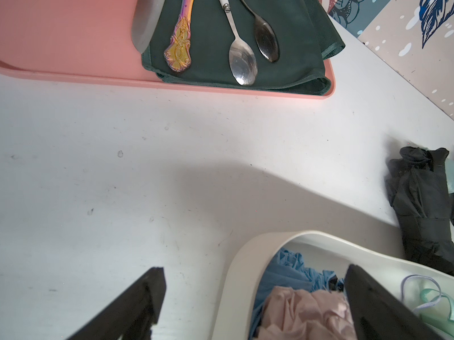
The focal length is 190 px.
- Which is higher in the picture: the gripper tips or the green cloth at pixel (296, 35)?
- the green cloth at pixel (296, 35)
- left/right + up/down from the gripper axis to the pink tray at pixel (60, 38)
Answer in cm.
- 16.7 centimeters left / 10.6 centimeters up
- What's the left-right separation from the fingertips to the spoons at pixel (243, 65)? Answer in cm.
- 1.4 centimeters left
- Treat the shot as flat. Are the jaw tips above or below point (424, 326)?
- above
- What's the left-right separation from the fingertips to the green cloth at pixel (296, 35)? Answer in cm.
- 5.8 centimeters right
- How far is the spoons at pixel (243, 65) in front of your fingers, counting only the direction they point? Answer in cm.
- 19.6 centimeters
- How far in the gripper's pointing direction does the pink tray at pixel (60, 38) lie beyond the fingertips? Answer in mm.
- 129 millimeters
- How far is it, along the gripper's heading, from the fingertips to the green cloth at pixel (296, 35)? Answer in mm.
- 262 millimeters
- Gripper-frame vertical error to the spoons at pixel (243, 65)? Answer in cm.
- 8.6 centimeters up
